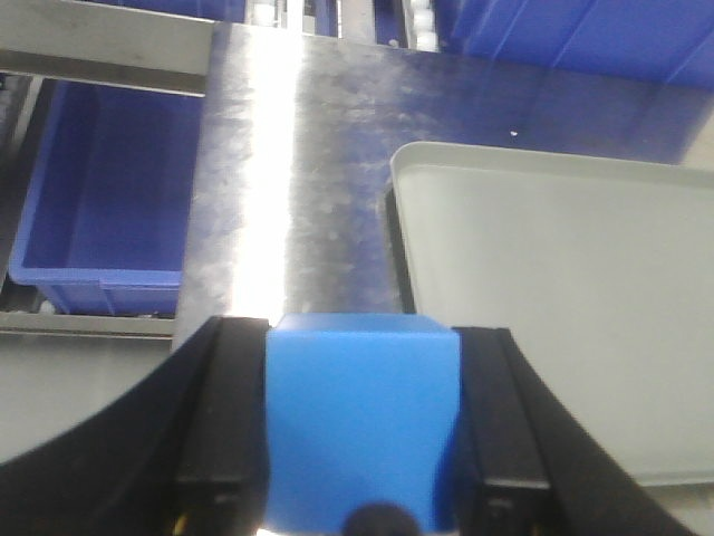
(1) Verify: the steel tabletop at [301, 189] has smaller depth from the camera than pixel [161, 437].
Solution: no
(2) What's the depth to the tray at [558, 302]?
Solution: 36 cm
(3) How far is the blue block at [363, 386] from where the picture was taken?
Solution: 9 cm
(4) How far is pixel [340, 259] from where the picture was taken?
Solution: 35 cm
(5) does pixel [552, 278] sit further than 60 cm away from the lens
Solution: no
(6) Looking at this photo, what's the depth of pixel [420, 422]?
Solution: 9 cm
